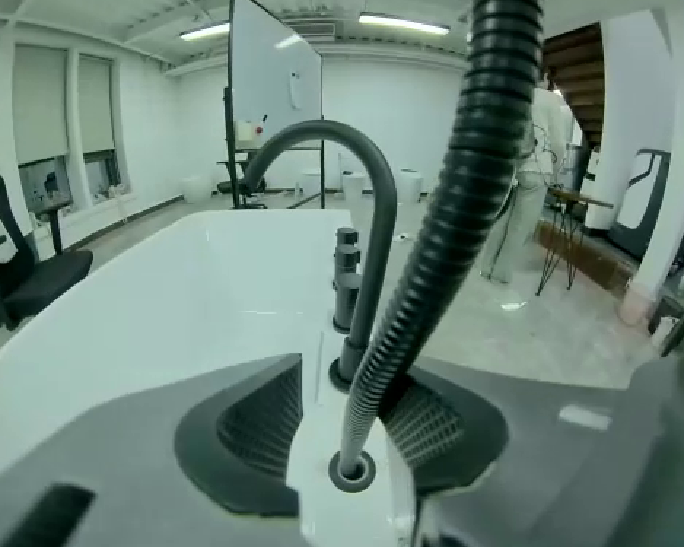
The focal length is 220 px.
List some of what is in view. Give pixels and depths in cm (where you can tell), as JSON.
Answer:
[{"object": "whiteboard", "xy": [274, 97], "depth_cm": 106.0}, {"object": "curved faucet", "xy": [328, 132], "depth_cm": 21.4}, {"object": "ribbed black hose", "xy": [452, 184]}]

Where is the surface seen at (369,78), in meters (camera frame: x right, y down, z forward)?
(0.518, -3.378, 2.966)

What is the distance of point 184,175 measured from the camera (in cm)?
352.7

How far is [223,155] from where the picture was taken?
3482mm

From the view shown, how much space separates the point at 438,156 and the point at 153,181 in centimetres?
520.6

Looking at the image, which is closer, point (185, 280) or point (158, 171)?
point (185, 280)

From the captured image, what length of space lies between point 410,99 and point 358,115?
3.343 feet

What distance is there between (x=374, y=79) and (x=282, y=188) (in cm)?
263.6

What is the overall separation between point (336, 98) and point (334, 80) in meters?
0.32

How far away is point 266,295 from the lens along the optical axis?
98.2cm

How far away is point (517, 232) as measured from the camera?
49.55 inches

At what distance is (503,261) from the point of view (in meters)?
1.40

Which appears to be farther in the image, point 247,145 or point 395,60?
point 395,60

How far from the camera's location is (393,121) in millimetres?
3372

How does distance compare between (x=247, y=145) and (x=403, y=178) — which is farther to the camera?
(x=403, y=178)

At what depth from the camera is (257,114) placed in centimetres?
96.5

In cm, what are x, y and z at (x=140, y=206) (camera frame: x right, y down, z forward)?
(-323.1, -99.8, 266.2)

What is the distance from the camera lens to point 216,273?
0.95m
